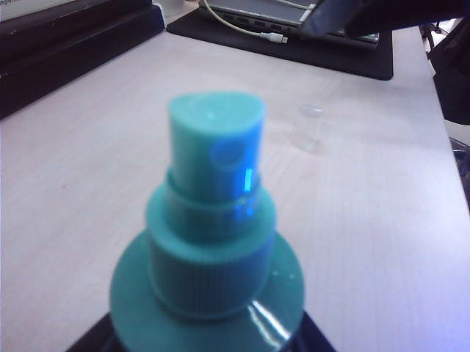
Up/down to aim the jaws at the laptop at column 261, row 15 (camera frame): Up.
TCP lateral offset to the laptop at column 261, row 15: Right 3.0cm.
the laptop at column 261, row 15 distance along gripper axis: 36.7cm.
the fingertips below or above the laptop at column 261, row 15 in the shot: Below.
